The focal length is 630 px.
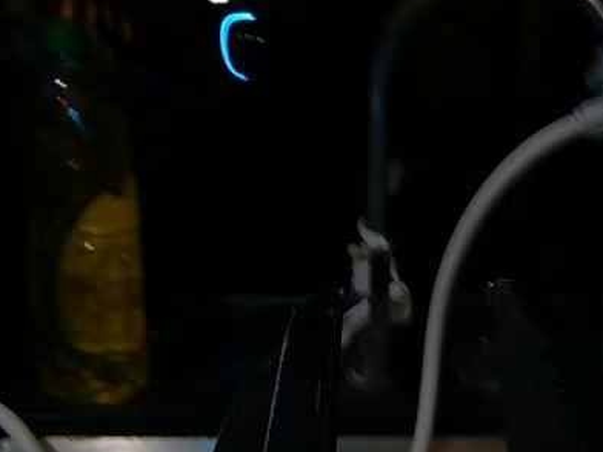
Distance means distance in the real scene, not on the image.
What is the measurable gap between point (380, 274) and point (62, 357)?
249 mm

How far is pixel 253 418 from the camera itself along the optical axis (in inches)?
2.96

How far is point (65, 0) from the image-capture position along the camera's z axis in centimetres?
48.1

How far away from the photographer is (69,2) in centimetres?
48.1

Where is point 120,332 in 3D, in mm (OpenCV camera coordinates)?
(-130, 77, 470)

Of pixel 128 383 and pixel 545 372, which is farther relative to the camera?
pixel 128 383

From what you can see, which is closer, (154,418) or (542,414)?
(542,414)

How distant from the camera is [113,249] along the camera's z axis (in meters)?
0.459

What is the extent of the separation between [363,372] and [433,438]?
0.219 ft

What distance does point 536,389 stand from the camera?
0.081m

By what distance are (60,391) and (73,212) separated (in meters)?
0.132

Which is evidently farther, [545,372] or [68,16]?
[68,16]

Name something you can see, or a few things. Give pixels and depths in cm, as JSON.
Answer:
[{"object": "faucet", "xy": [379, 131], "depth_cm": 42.3}]

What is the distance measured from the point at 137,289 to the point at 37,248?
0.077m

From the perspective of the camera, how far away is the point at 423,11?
40.4 centimetres

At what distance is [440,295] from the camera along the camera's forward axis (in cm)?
38.9

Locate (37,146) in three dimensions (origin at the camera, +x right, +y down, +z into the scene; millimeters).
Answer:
(-180, -55, 447)

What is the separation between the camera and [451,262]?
0.378 metres
